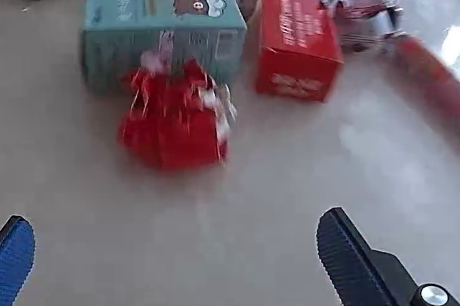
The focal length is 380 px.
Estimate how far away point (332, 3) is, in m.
0.24
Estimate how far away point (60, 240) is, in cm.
15.9
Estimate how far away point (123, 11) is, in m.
0.19
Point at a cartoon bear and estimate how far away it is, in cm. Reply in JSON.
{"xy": [200, 0], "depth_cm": 20.4}
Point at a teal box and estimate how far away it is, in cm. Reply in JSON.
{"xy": [176, 22], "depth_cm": 18.8}
